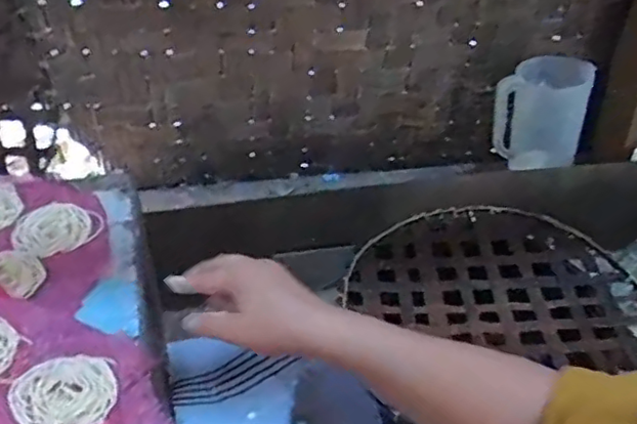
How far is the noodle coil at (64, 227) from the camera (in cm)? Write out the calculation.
Endpoints: (12, 246), (101, 216)
Actual size ~ 9.7 cm
Size in the image = sqrt((101 - 12)**2 + (246 - 216)**2) = 94 px
Focal length ~ 640 px
Distance from the camera = focal length * actual size / size in the image = 640 * 9.7 / 94 = 66.0 cm
